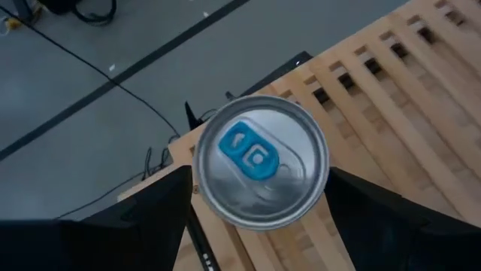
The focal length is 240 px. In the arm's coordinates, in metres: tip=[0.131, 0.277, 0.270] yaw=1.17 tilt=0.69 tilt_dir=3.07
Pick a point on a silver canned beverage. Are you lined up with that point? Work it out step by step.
Silver canned beverage: at (261, 162)
Where the gripper would land, going straight down: (264, 180)
Error right in the picture ≈ 0.003 m
Error up in the picture ≈ 0.004 m
Picture right, in the arm's axes = (cos(yaw), sin(yaw)) = (cos(1.17), sin(1.17)) = (0.390, 0.921)
Picture up, in the arm's axes = (-sin(yaw), cos(yaw)) = (-0.921, 0.390)
Move = error right × picture right + error up × picture up = 0.003 × (0.390, 0.921) + 0.004 × (-0.921, 0.390) = (-0.003, 0.004) m
New position = tip + move = (0.131, 0.277) + (-0.003, 0.004) = (0.128, 0.281) m
Distance to move = √((-0.003)² + 0.004²) = 0.005 m
Lined up (within 0.02 m)? 0.005 < 0.02, so yes
